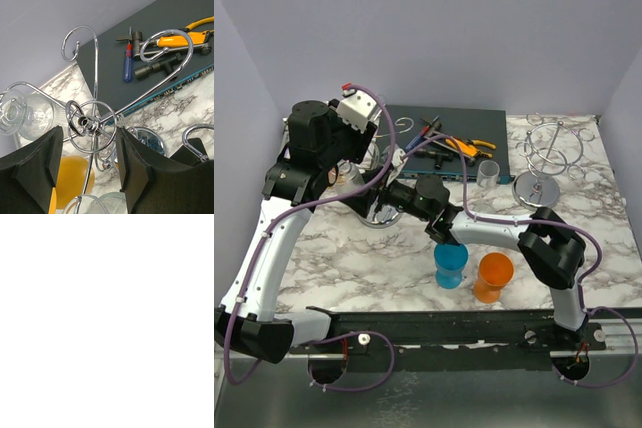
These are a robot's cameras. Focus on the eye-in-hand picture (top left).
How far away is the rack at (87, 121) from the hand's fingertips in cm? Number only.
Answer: 1.4
